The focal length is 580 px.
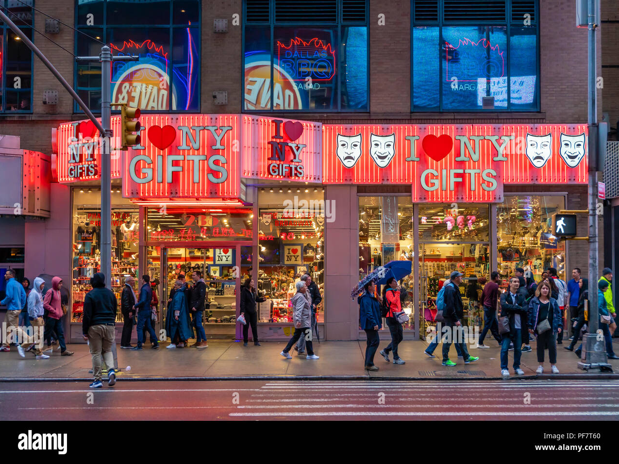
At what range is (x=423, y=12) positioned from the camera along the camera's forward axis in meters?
16.3

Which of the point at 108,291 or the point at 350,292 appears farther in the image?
the point at 350,292

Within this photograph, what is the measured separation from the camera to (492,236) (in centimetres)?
1596

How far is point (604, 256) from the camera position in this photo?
1627 centimetres

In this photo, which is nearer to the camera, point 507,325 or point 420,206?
point 507,325

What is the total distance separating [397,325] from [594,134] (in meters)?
5.71

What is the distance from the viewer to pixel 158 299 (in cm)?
1612

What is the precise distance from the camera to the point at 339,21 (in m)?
16.2

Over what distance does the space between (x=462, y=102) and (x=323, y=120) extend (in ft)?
13.0

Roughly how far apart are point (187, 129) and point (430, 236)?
7170 mm

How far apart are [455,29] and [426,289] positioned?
24.0ft

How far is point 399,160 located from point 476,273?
379cm

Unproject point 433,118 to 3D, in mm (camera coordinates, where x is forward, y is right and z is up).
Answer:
(16064, 3445, 3167)

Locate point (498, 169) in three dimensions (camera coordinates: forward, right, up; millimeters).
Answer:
(15627, 5112, 1701)

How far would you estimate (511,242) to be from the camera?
16033 millimetres

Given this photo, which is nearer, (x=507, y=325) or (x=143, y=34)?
(x=507, y=325)

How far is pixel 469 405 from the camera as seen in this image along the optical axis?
8.59 meters

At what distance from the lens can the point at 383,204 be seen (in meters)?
16.1

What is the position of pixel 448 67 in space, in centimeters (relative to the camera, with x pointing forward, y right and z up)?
(1616, 389, 461)

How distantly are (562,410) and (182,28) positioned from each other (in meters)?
13.5

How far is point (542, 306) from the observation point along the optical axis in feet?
36.0

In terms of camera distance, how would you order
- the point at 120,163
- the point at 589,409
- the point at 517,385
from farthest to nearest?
1. the point at 120,163
2. the point at 517,385
3. the point at 589,409

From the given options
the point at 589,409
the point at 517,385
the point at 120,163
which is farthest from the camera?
the point at 120,163
